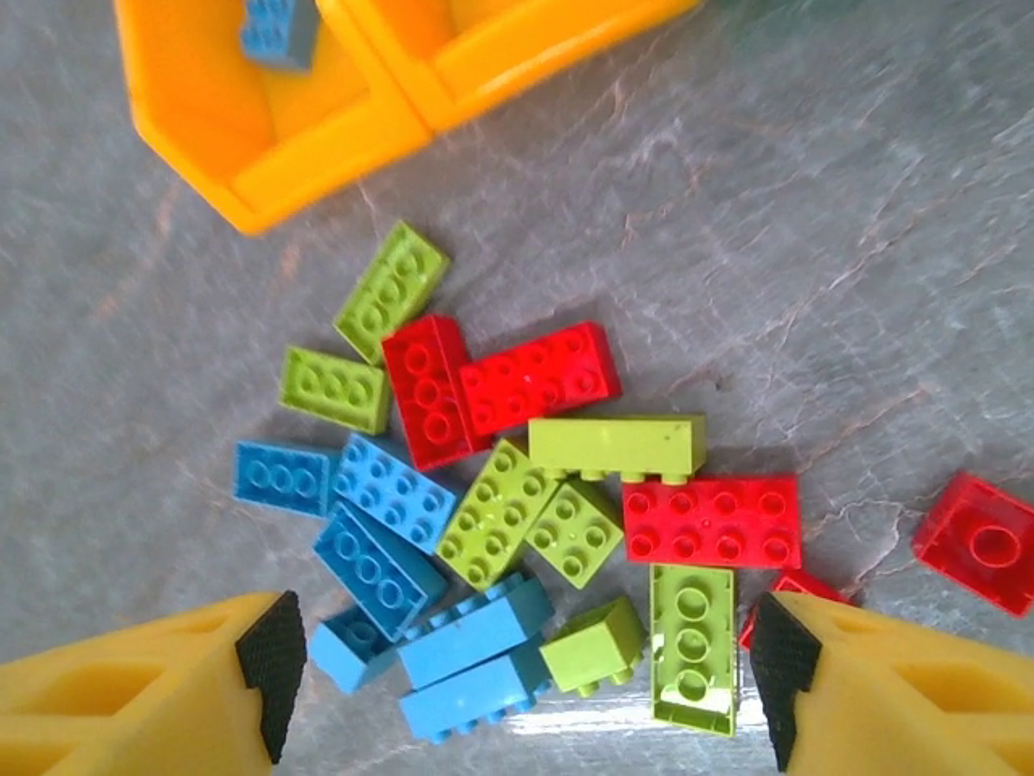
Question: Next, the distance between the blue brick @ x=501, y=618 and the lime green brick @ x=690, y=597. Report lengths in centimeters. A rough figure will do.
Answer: 8cm

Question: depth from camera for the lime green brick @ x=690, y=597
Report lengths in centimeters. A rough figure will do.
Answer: 25cm

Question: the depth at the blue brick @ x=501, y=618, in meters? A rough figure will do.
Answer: 0.26m

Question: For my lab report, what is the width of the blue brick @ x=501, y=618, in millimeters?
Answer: 25mm

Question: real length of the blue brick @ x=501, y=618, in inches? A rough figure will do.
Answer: 3in

